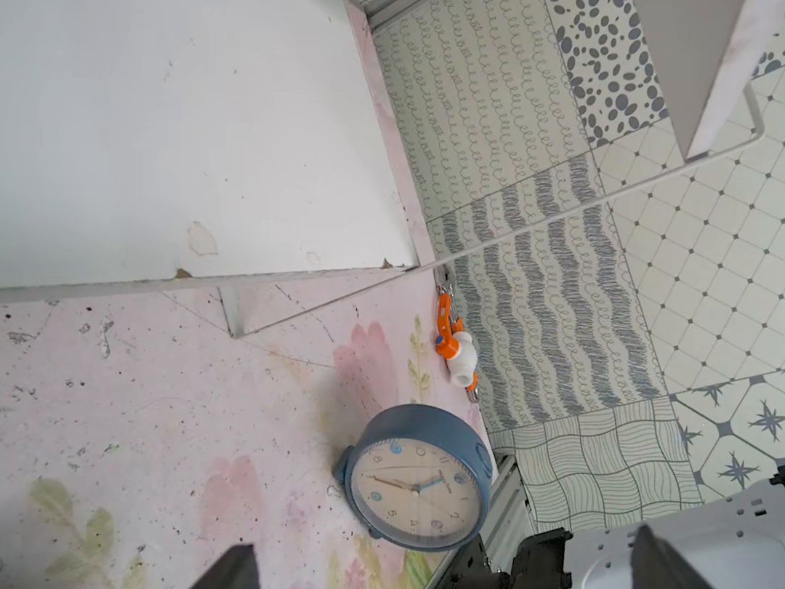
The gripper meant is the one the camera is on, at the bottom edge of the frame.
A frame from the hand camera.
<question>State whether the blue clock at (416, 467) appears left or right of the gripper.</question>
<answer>Left.</answer>
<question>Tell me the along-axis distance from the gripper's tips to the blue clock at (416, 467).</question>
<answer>23.9 centimetres.</answer>
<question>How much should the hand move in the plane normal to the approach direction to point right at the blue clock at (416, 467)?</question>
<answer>Left: 2.6 centimetres, down: 21.5 centimetres.</answer>
